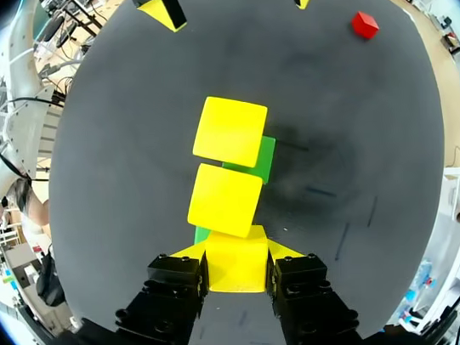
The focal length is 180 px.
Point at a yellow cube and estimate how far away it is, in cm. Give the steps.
Position in the image: (230, 133)
Edges: (199, 124), (261, 137)
Apparent size = sqrt((261 - 199)^2 + (137 - 124)^2) = 63 px
Physical size ≈ 3.0 cm
Depth = focal length * physical size / apparent size = 180 * 3.0 / 63 = 8.6 cm
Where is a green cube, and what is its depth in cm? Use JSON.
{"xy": [261, 169], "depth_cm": 9.8}
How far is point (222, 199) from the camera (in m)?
0.081
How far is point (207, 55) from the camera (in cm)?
16.9
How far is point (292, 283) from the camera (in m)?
0.061
